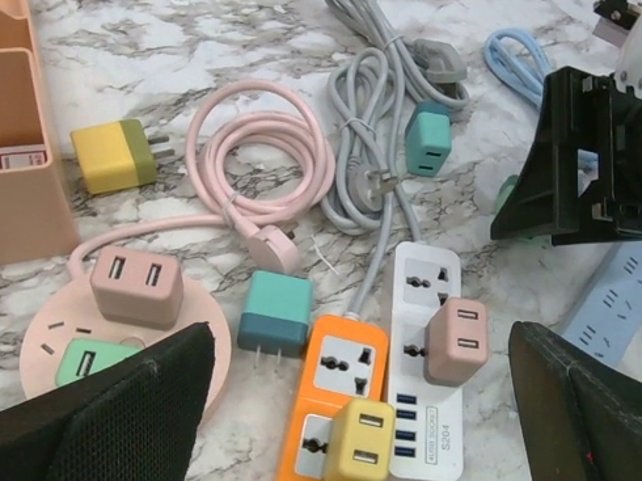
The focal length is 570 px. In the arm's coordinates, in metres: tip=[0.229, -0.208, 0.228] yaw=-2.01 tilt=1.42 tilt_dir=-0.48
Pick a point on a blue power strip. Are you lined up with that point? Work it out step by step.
Blue power strip: pixel (602, 325)
Going straight down, the gripper lands at: (275, 471)
Error right in the image ≈ 0.227 m
Error up in the image ≈ 0.112 m
Image right, in the arm's axes = (cos(yaw), sin(yaw)) = (cos(-2.01), sin(-2.01)) = (-0.425, -0.905)
Image up, in the arm's axes = (-sin(yaw), cos(yaw)) = (0.905, -0.425)
Move = error right * image right + error up * image up = 0.227 * (-0.425, -0.905) + 0.112 * (0.905, -0.425) = (0.005, -0.253) m
New position = tip + move = (0.229, -0.208) + (0.005, -0.253) = (0.234, -0.461) m
Length of the move = sqrt(0.005^2 + (-0.253)^2) = 0.253 m
Lined up (within 0.02 m)? 0.253 >= 0.02, so no
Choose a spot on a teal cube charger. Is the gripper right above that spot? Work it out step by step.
Teal cube charger: pixel (274, 329)
Going straight down, the gripper lands at: (275, 471)
Error right in the image ≈ -0.008 m
Error up in the image ≈ 0.081 m
Image right, in the arm's axes = (cos(yaw), sin(yaw)) = (cos(-2.01), sin(-2.01)) = (-0.425, -0.905)
Image up, in the arm's axes = (-sin(yaw), cos(yaw)) = (0.905, -0.425)
Move = error right * image right + error up * image up = -0.008 * (-0.425, -0.905) + 0.081 * (0.905, -0.425) = (0.077, -0.027) m
New position = tip + move = (0.229, -0.208) + (0.077, -0.027) = (0.306, -0.235) m
Length of the move = sqrt(0.077^2 + (-0.027)^2) = 0.082 m
Lined up (within 0.02 m)? 0.082 >= 0.02, so no
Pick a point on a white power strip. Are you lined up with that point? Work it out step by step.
White power strip: pixel (427, 454)
Going straight down, the gripper lands at: (275, 471)
Error right in the image ≈ 0.087 m
Error up in the image ≈ 0.013 m
Image right, in the arm's axes = (cos(yaw), sin(yaw)) = (cos(-2.01), sin(-2.01)) = (-0.425, -0.905)
Image up, in the arm's axes = (-sin(yaw), cos(yaw)) = (0.905, -0.425)
Move = error right * image right + error up * image up = 0.087 * (-0.425, -0.905) + 0.013 * (0.905, -0.425) = (-0.025, -0.084) m
New position = tip + move = (0.229, -0.208) + (-0.025, -0.084) = (0.204, -0.292) m
Length of the move = sqrt((-0.025)^2 + (-0.084)^2) = 0.088 m
Lined up (within 0.02 m)? 0.088 >= 0.02, so no
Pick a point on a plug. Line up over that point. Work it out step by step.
Plug: pixel (135, 275)
Going straight down, the gripper lands at: (275, 471)
Error right in the image ≈ -0.083 m
Error up in the image ≈ 0.081 m
Image right, in the arm's axes = (cos(yaw), sin(yaw)) = (cos(-2.01), sin(-2.01)) = (-0.425, -0.905)
Image up, in the arm's axes = (-sin(yaw), cos(yaw)) = (0.905, -0.425)
Move = error right * image right + error up * image up = -0.083 * (-0.425, -0.905) + 0.081 * (0.905, -0.425) = (0.109, 0.041) m
New position = tip + move = (0.229, -0.208) + (0.109, 0.041) = (0.338, -0.167) m
Length of the move = sqrt(0.109^2 + 0.041^2) = 0.116 m
Already lined up (within 0.02 m)? 0.116 >= 0.02, so no
